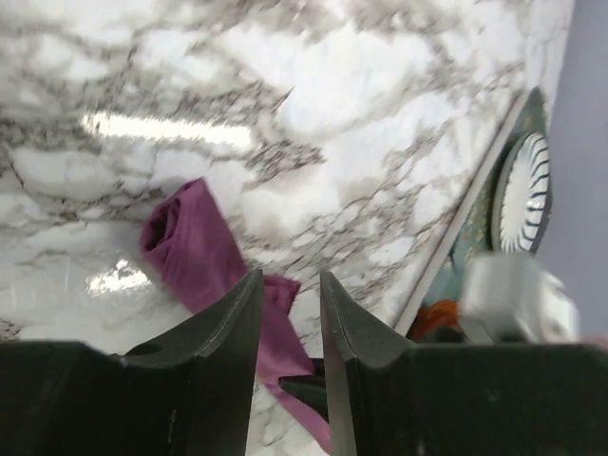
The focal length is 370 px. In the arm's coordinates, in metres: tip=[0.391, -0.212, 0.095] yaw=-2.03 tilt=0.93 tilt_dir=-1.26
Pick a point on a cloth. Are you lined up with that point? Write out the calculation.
Cloth: pixel (186, 241)
Where the gripper would land if lowered vertically: (211, 245)
Gap right in the picture ≈ -0.014 m
Gap up in the picture ≈ 0.005 m
Picture right, in the arm's axes = (cos(yaw), sin(yaw)) = (cos(-2.03), sin(-2.03)) = (-0.443, -0.896)
Picture up, in the arm's axes = (-sin(yaw), cos(yaw)) = (0.896, -0.443)
Move = gap right × picture right + gap up × picture up = -0.014 × (-0.443, -0.896) + 0.005 × (0.896, -0.443) = (0.011, 0.010) m
Target = tip + move = (0.391, -0.212) + (0.011, 0.010) = (0.402, -0.202) m
Length of the move = √(0.011² + 0.010²) = 0.015 m
Lined up (within 0.02 m)? 0.015 < 0.02, so yes
